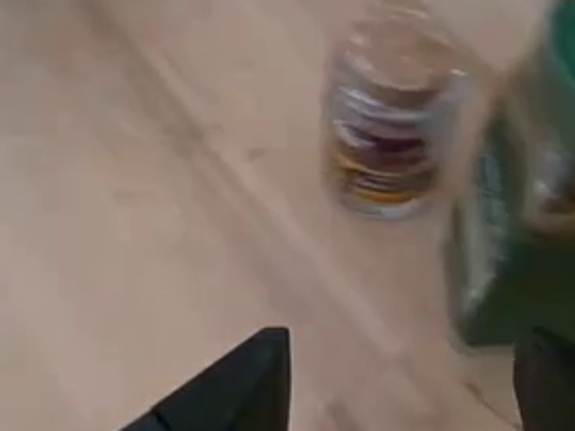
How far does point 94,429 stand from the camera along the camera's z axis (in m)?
0.185

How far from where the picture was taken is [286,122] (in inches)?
9.47

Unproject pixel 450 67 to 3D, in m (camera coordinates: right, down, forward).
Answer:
(0.045, -0.040, 0.178)

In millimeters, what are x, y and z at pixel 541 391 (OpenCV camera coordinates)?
(37, 25, 91)

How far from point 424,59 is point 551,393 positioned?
0.114 meters

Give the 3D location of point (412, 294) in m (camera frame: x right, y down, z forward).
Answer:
(0.040, 0.025, 0.205)

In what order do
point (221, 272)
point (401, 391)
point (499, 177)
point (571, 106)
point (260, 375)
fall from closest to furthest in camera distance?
point (260, 375) → point (571, 106) → point (499, 177) → point (401, 391) → point (221, 272)

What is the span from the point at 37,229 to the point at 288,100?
97mm

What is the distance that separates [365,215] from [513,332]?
0.064 metres

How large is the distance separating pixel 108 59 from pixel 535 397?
21.2 cm

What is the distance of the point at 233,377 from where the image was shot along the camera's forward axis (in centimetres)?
8.3

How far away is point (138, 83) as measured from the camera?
0.823 ft

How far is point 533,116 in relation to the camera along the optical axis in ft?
0.427

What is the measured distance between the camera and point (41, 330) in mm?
201

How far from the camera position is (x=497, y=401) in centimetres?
18.6

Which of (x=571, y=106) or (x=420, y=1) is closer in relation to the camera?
(x=571, y=106)

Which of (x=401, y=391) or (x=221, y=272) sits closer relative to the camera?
(x=401, y=391)

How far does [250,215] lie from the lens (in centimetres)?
22.0

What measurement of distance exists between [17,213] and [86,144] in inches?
1.31

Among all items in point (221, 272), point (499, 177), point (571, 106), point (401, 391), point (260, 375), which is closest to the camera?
point (260, 375)

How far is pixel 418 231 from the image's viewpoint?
0.709 feet

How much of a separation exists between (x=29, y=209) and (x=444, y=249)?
13.6 centimetres

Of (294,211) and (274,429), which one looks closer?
(274,429)
